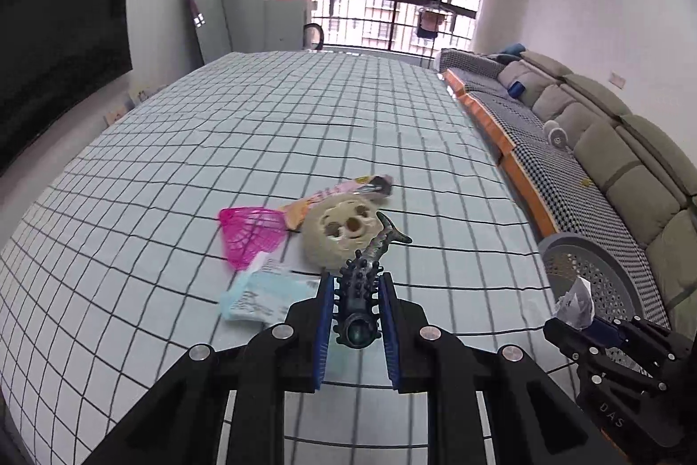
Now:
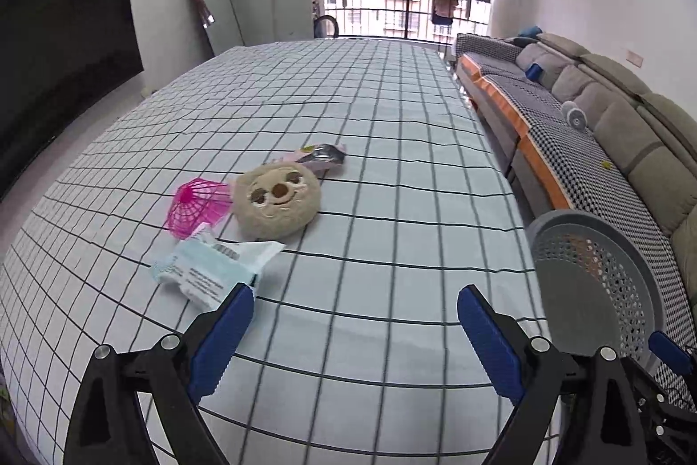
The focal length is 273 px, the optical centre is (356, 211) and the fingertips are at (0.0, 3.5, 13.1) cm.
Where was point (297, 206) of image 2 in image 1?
[369, 240]
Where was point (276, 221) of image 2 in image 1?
[351, 254]
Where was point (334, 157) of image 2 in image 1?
[378, 187]
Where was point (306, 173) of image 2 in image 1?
[371, 206]
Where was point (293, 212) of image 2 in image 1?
[366, 245]
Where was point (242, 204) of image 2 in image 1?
[316, 237]
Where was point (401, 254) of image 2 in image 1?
[453, 279]
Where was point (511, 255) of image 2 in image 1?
[532, 275]
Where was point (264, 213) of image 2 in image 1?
[341, 247]
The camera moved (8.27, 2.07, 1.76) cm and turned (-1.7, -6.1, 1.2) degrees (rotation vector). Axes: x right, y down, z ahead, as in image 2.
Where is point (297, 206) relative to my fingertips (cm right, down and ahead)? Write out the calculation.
In image 1: (369, 240)
Lens distortion: small
Without the rotation = (369, 240) rotated by (1.7, 6.1, -1.2) degrees = (399, 232)
Shift in x = 399 - 297 = 102 px
Pixels from centre = 399 - 356 = 43 px
Depth = (focal length × move right - pixels from centre × move ahead) / shift = (273 × 8.27 - 43 × 1.76) / 102 = (2257.71 - 75.68) / 102 = 2182.03 / 102 = 21.4 cm
Right of the camera = (x - centre x) × depth / focal length = (297 - 356) × 21.4 / 273 = -4.6 cm
Down from the camera = (y - centre y) × depth / focal length = (206 - 211) × 21.4 / 273 = -0.4 cm
From the fingertips = (right, down, depth) - fingertips = (-4.6, -0.4, 21.4) - (0.0, 3.5, 13.1) = (-4.6, -3.9, 8.3) cm
Would the fingertips close on that exact spot? no
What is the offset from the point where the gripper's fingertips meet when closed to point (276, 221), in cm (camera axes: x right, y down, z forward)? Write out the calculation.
In image 1: (351, 254)
Lens distortion: small
Without the rotation = (351, 254) rotated by (1.7, 6.1, -1.2) degrees = (381, 246)
Shift in x = 381 - 276 = 105 px
Pixels from centre = 381 - 356 = 25 px
Depth = (focal length × move right - pixels from centre × move ahead) / shift = (273 × 8.27 - 25 × 1.76) / 105 = (2257.71 - 44) / 105 = 2213.71 / 105 = 21.1 cm
Right of the camera ≈ -6.4 cm
Down from the camera ≈ 0.8 cm
From the fingertips = (right, down, depth) - fingertips = (-6.4, 0.8, 21.1) - (0.0, 3.5, 13.1) = (-6.4, -2.7, 8.0) cm
Would the fingertips close on that exact spot? no
